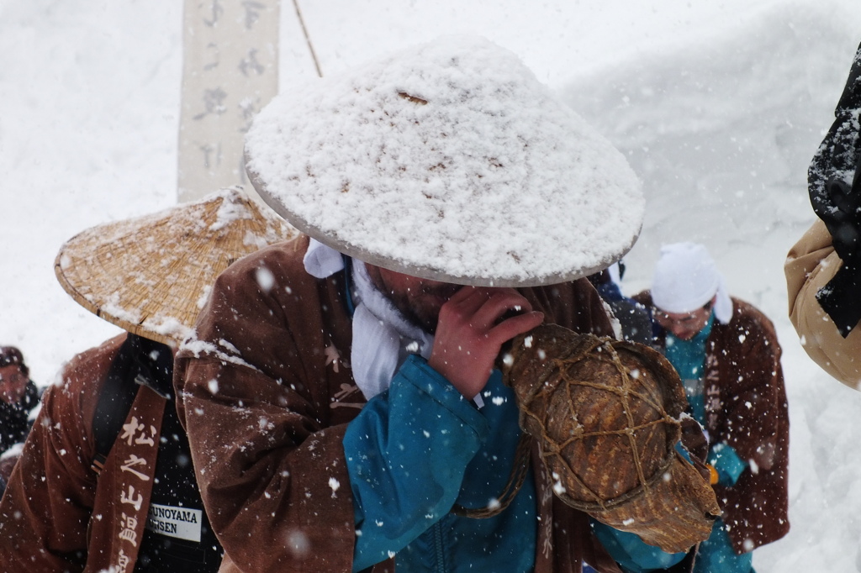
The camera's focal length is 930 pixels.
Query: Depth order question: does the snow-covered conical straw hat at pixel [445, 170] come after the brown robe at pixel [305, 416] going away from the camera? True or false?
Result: False
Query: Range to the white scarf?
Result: 47.2 inches
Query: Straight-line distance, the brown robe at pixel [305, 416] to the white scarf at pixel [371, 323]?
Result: 5.7 inches
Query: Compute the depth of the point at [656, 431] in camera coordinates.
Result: 41.9 inches
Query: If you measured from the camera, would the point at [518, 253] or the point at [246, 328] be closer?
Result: The point at [518, 253]
